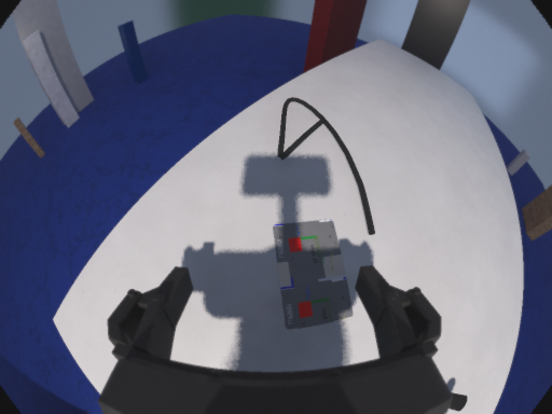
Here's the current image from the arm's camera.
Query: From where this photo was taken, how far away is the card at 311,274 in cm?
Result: 15.2
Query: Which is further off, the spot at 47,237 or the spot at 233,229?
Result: spot at 47,237
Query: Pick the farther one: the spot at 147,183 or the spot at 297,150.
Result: spot at 147,183
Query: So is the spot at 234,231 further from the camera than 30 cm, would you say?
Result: no
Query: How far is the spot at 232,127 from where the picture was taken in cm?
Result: 22.8
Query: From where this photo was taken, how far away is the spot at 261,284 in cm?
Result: 14.7
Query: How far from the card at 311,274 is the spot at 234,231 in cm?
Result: 7.1
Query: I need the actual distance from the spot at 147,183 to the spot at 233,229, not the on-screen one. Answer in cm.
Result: 97.0
